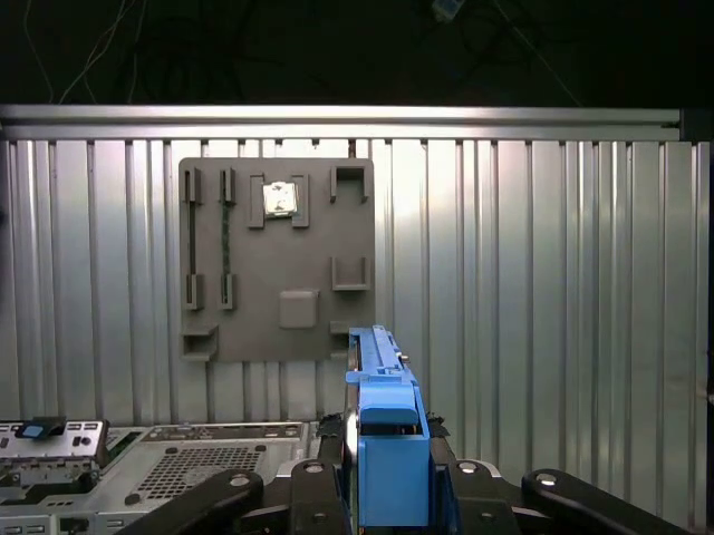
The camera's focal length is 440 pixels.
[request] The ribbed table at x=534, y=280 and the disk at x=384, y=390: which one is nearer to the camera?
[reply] the disk
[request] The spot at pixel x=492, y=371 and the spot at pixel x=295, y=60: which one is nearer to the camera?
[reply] the spot at pixel x=492, y=371
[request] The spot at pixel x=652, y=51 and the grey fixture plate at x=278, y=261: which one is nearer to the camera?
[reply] the grey fixture plate at x=278, y=261
